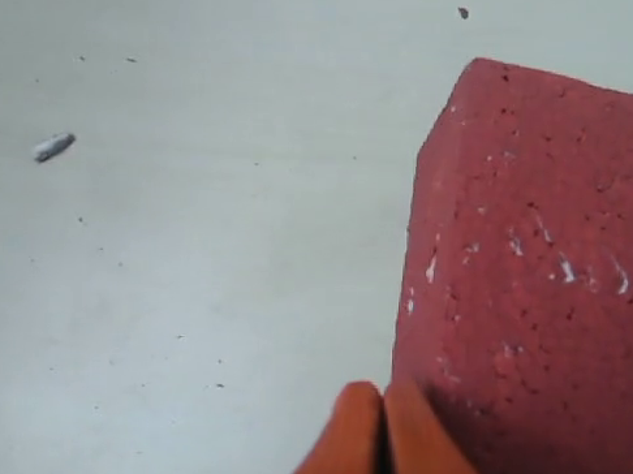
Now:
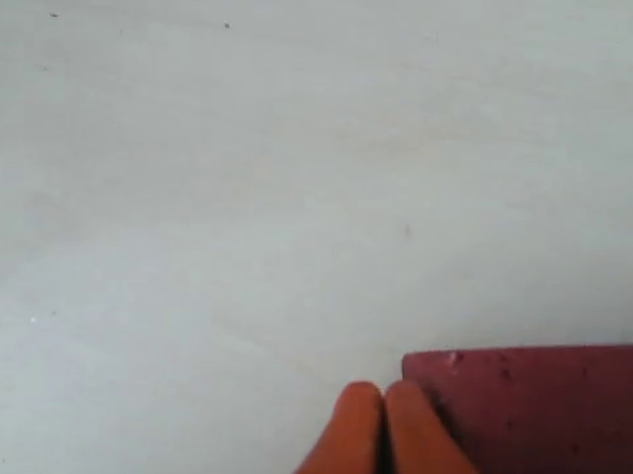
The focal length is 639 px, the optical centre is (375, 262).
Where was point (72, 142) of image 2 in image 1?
[244, 234]
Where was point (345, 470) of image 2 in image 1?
on the gripper
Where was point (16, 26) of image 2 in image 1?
[206, 170]
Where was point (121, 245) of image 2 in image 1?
[277, 291]
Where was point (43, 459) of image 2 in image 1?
[246, 419]
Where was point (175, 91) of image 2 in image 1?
[300, 197]
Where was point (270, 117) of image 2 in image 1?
[357, 205]
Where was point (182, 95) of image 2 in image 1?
[304, 198]
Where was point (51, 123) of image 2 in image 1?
[231, 223]
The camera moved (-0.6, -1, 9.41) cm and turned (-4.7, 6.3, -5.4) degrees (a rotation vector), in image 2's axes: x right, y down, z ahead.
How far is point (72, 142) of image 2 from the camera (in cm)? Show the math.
Match in image 1: (244, 234)
Lens distortion: small
With the camera's turn undone = (244, 234) rotated by (4.7, -6.3, 5.4) degrees = (173, 163)
Disparity in x = 173 - 72 = 101 px
Pixels from centre = 173 - 375 = -202 px
Depth = (focal length * move right - pixels from centre * move ahead) / disparity = (639 * (-0.6) - (-202) * 9.41) / 101 = (-383.4 - (-1900.82)) / 101 = 1517.42 / 101 = 15.0 cm
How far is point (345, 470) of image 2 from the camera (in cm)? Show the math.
Match in image 1: it moves with the camera, so can't triangulate
Depth by eye: about 8.5 cm
